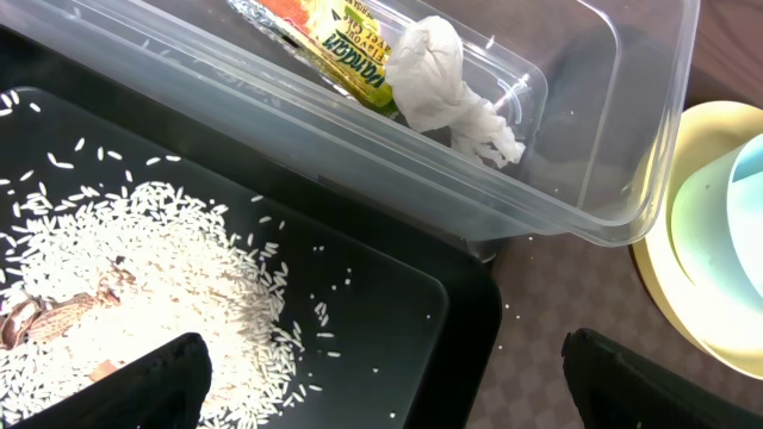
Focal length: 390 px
Please estimate how far the black tray at pixel (417,279) lies ahead of the gripper tips along its pointing axis. Tell me briefly.
Answer: Around 107 mm to go.
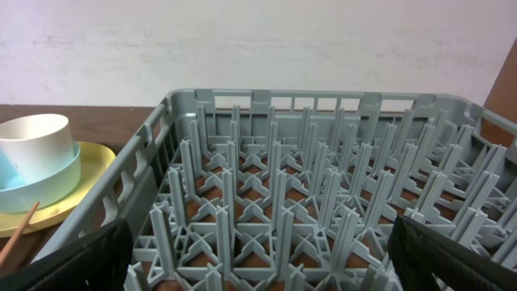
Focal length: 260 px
Please estimate how far the chopstick at pixel (22,227) lies ahead of the gripper tips along its pointing axis. Tell me briefly.
Answer: Around 134 mm to go.
